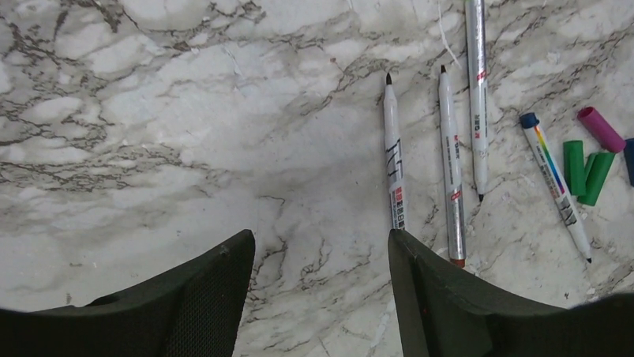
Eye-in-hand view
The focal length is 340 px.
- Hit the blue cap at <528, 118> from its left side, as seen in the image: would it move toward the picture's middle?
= no
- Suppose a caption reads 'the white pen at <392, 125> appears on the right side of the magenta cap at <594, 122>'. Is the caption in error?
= yes
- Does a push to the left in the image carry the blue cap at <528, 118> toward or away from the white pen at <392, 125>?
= toward
